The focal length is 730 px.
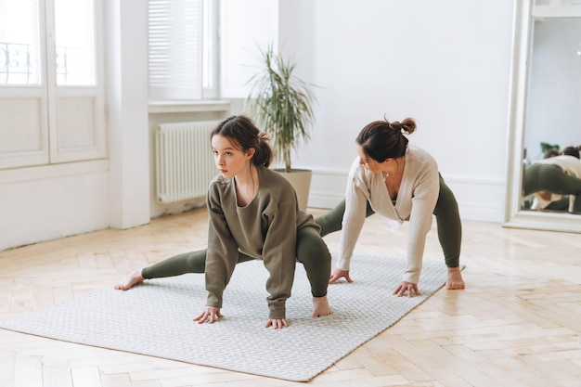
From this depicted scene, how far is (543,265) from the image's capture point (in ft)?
12.1

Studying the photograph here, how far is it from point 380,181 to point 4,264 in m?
1.87

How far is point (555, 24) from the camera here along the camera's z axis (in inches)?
180

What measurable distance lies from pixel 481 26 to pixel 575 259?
5.91 ft

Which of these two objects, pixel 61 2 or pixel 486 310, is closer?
pixel 486 310

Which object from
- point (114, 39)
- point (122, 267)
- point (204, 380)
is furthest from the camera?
point (114, 39)

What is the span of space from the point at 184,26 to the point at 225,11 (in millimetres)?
547

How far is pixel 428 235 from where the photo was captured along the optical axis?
4480 mm

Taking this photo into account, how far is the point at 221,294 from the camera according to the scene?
267 centimetres

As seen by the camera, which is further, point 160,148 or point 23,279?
point 160,148

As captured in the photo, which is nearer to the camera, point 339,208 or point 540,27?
point 339,208

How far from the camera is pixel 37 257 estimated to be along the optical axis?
12.2 feet

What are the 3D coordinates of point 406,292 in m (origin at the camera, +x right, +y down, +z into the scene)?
(0.48, 0.41, 3.06)

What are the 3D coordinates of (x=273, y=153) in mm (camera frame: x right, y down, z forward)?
(-63, -146, 2682)

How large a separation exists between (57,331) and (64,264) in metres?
1.11

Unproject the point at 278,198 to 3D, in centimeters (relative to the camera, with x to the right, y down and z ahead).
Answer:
(-4, 2, 257)

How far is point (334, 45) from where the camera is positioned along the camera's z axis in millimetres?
5332

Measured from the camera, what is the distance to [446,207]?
3131 millimetres

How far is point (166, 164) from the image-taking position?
4867 millimetres

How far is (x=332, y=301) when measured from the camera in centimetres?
296

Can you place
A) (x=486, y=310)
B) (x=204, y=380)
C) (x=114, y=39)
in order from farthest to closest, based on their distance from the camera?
(x=114, y=39) > (x=486, y=310) > (x=204, y=380)

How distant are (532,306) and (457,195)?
2.21m

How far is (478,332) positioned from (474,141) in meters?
2.62
